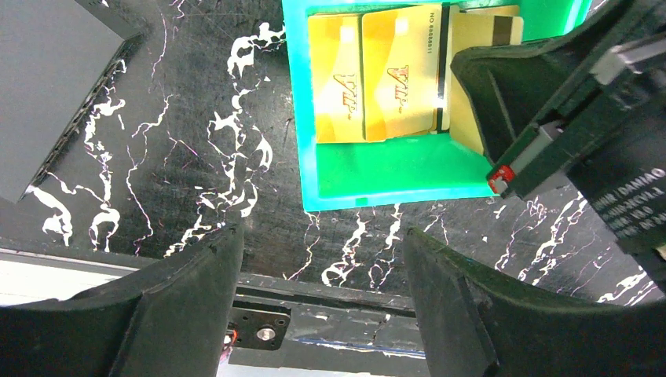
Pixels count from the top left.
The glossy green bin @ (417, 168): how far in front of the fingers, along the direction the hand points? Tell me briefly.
7.2 centimetres or so.
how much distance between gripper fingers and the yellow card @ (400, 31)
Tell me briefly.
About 14.3 centimetres from the yellow card @ (400, 31).
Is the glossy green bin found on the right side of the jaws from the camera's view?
yes
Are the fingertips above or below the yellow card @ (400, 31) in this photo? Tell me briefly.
The fingertips appear below the yellow card @ (400, 31) in the photo.
